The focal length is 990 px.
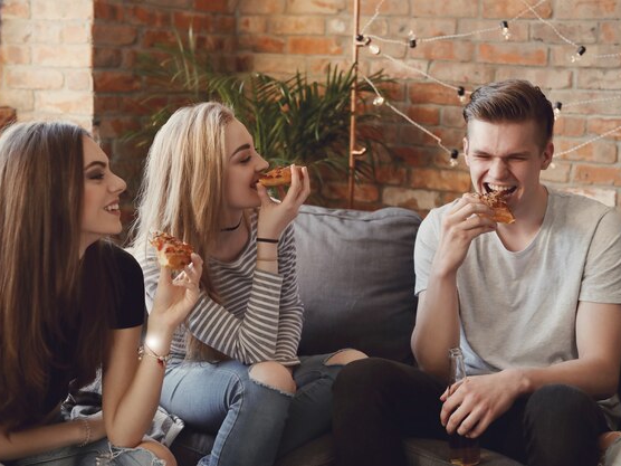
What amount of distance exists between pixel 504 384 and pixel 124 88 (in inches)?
82.6

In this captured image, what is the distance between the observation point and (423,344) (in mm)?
2327

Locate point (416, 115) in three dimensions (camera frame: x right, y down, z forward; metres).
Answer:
(0.40, -0.44, 3.71)

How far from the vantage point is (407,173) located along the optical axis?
3.77 m

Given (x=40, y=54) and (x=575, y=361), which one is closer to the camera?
(x=575, y=361)

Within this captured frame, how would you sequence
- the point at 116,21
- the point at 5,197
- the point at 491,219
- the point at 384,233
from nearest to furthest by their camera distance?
1. the point at 5,197
2. the point at 491,219
3. the point at 384,233
4. the point at 116,21

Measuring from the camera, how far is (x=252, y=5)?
13.4 ft

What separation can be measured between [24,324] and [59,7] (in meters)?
1.90

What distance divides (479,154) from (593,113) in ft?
3.99

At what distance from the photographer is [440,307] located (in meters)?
2.29

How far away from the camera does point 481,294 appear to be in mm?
2353

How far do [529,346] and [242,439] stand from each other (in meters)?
0.69

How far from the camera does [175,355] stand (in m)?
2.45

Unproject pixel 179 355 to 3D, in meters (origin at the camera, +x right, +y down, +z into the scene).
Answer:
(-0.33, 0.31, 2.45)

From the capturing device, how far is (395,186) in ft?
12.5

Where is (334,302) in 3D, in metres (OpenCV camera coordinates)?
(0.07, 0.19, 2.68)

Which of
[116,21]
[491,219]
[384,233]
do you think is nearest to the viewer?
[491,219]

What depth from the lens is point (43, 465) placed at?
201 cm

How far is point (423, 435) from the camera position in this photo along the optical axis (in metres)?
2.22

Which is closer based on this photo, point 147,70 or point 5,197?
point 5,197

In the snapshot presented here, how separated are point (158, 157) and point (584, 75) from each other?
1.68 metres

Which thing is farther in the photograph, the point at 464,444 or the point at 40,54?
the point at 40,54

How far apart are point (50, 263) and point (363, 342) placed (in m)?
0.98
